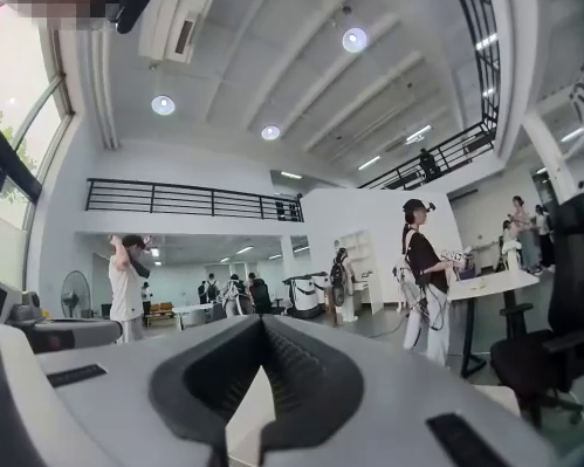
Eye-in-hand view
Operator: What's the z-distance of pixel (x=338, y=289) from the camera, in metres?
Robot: 3.459 metres
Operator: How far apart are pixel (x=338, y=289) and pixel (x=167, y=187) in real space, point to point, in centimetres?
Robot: 458.2 centimetres
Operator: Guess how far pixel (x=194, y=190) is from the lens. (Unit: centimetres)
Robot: 406.7 centimetres
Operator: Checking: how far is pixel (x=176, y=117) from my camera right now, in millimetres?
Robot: 3998 millimetres
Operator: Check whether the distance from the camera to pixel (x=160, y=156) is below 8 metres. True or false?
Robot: True
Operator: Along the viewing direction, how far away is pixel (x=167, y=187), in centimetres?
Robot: 362.3 centimetres
